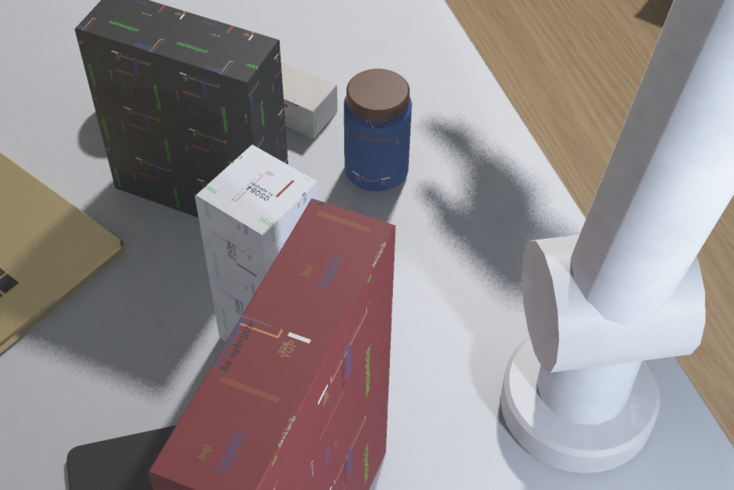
The surface at <694, 263> lies at roughly 31.3 inches from the camera.
The distance from the camera to the jar at pixel <377, 129> is 40.9 inches.
The camera is separated from the box at pixel <179, 96> by 37.8 inches.
Straight-line distance, the box at pixel <179, 96> to the jar at pixel <377, 129>: 7.5 inches.
Relative to the camera, the surface at <45, 275> sits at a depth of 40.6 inches.
